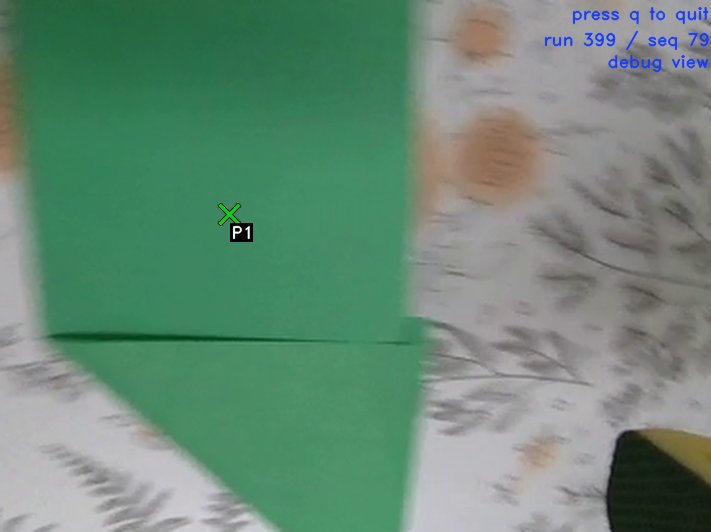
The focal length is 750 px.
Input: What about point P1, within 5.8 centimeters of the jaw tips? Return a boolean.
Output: False
